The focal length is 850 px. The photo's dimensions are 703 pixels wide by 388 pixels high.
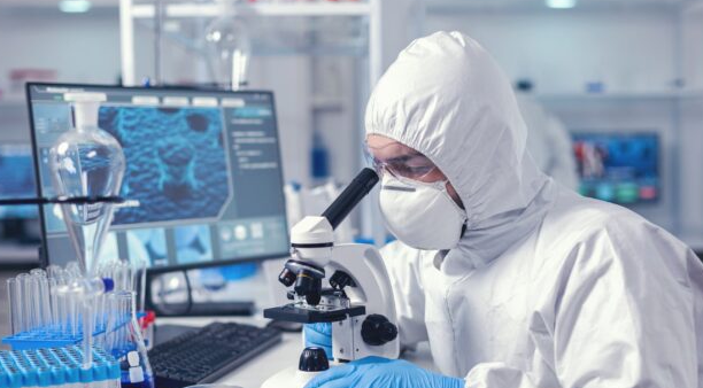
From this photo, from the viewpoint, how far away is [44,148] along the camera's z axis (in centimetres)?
135

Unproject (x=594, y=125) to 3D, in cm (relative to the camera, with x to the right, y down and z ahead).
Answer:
(130, -37, 453)

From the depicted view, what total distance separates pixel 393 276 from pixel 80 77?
11.4 feet

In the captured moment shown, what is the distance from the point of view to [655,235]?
120 centimetres

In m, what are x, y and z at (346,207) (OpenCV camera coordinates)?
(-0.01, 0.02, 1.26)

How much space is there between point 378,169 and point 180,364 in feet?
1.43

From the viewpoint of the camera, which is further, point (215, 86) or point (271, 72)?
point (271, 72)

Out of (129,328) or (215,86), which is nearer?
(129,328)

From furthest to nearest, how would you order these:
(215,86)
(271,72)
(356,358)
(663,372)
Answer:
(271,72)
(215,86)
(356,358)
(663,372)

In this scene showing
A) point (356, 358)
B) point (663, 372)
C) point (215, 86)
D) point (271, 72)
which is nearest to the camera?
point (663, 372)

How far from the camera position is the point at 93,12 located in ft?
15.2

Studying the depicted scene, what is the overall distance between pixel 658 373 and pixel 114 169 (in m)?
0.77

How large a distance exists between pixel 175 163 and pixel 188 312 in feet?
1.27

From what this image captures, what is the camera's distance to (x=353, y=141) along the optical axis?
4.67m

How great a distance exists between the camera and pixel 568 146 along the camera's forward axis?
13.3 ft

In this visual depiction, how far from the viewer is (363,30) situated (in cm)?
240

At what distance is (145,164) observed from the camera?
1565mm

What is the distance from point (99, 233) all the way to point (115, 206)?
157 mm

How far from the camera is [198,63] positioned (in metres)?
2.92

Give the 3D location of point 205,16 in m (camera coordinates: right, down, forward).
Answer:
(-0.35, -0.43, 2.05)

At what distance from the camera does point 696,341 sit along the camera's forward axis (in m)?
1.27

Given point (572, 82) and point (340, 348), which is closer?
point (340, 348)

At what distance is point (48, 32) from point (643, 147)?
3.27 m
